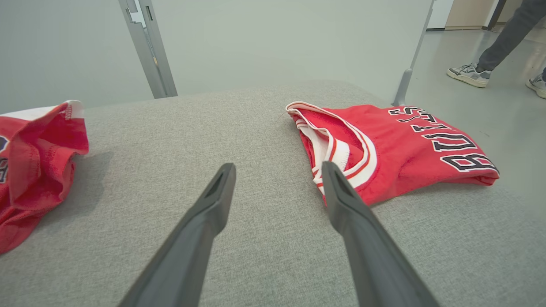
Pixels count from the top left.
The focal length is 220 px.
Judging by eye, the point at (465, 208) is 0.21 metres from the camera.
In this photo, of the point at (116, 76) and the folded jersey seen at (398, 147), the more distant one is the point at (116, 76).
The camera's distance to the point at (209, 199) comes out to 0.08 metres.
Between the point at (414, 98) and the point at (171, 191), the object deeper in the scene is the point at (414, 98).
